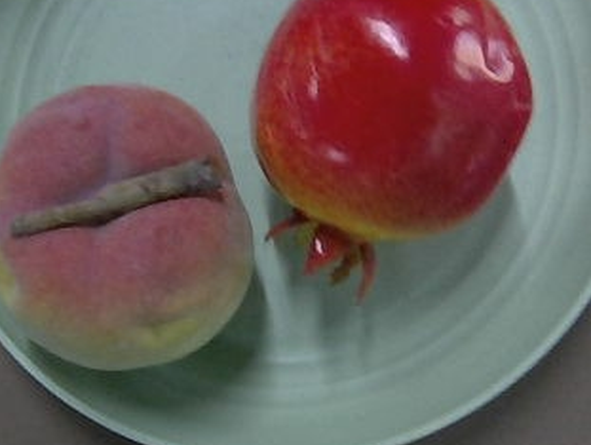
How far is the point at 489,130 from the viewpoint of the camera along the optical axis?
0.23 m

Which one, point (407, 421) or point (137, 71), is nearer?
point (407, 421)

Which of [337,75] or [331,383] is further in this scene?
[331,383]

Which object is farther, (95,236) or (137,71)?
(137,71)

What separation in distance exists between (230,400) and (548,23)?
158 mm

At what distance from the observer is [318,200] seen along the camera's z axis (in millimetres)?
238

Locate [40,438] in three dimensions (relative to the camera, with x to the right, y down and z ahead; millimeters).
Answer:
(-85, 72, 290)

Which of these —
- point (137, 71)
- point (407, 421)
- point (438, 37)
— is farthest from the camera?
point (137, 71)

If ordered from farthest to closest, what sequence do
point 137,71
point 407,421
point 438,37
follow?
1. point 137,71
2. point 407,421
3. point 438,37

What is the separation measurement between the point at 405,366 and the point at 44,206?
0.12 m

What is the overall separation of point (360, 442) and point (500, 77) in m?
0.12

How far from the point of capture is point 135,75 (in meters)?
0.30

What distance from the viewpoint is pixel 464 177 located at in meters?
0.23

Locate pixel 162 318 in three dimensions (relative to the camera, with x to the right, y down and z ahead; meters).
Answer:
(-0.036, 0.026, 0.233)

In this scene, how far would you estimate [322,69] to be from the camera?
22.6 cm

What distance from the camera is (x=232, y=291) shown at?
245 mm

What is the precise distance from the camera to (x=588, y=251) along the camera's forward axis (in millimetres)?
273

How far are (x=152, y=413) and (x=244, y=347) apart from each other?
36mm

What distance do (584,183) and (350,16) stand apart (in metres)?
0.10

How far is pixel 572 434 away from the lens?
0.925 ft

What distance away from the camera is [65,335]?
0.23 metres

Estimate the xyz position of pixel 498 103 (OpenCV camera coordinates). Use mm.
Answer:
(51, -30, 224)

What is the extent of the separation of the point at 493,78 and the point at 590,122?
71 millimetres
